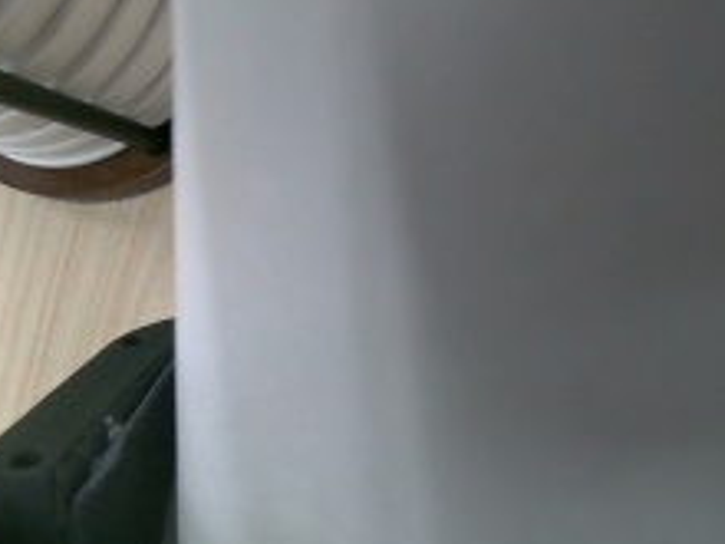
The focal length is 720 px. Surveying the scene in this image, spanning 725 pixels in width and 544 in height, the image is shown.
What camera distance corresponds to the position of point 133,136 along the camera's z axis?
19.1cm

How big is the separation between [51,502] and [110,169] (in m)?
0.157

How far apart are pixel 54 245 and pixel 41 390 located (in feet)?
0.141

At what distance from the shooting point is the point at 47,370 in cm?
22.0

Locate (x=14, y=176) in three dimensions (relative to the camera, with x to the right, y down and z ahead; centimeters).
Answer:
(-9.6, -2.6, 21.2)

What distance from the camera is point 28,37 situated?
0.146 metres

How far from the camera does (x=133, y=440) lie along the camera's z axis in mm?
74

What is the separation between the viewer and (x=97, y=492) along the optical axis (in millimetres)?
68

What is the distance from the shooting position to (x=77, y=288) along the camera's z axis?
220 mm

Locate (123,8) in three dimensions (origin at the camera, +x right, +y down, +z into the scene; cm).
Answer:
(-5.1, -5.7, 16.3)

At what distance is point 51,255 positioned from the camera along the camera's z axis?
0.222 metres

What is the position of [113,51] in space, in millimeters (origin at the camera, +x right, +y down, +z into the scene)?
(-55, -49, 168)

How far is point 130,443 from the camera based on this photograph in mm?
74

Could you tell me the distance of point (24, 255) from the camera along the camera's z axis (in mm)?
224
